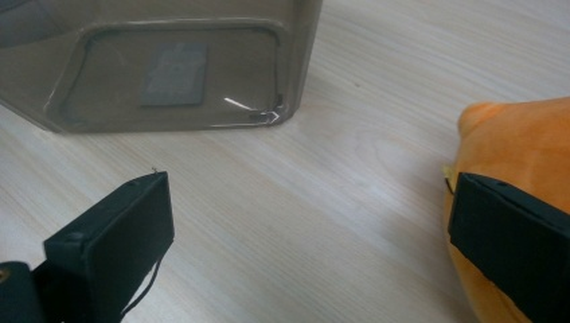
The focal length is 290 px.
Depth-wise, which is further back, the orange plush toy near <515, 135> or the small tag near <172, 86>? the small tag
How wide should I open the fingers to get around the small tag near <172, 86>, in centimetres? approximately 4.8 centimetres
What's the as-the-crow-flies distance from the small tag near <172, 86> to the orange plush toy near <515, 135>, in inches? approximately 9.0 inches
